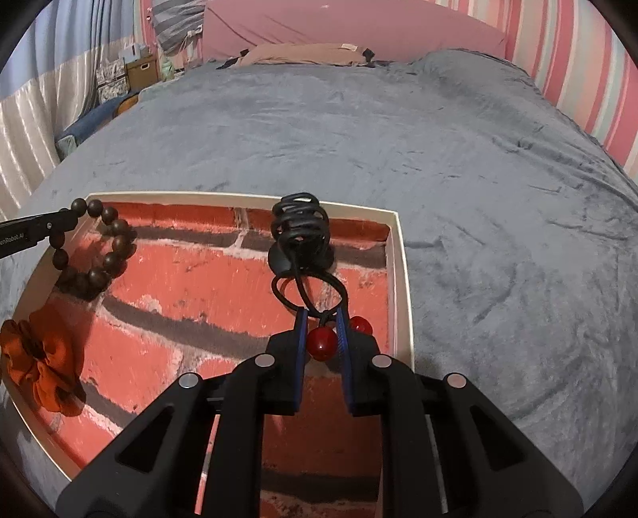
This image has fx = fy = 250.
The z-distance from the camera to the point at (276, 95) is 47.3cm.
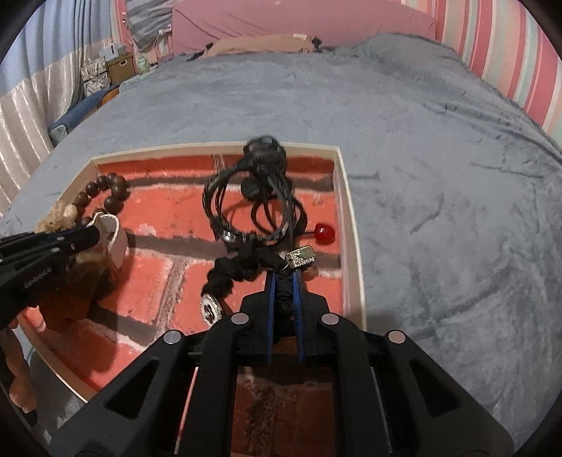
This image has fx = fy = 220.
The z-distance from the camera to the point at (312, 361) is 6.4cm.
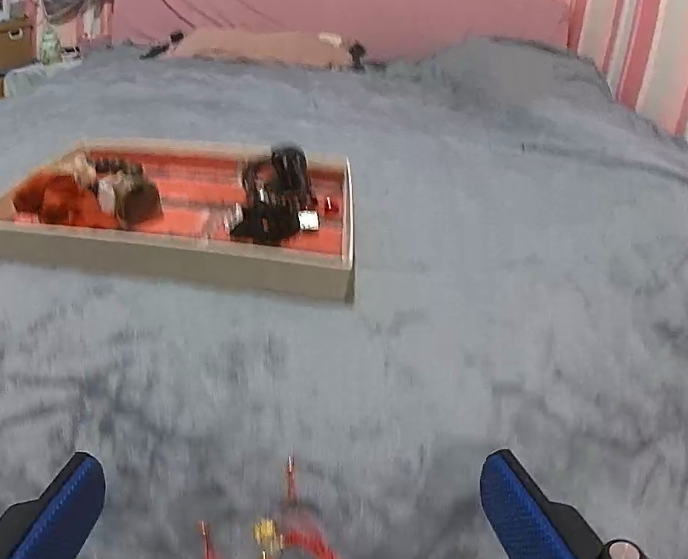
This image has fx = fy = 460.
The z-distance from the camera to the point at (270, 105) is 84.4cm.
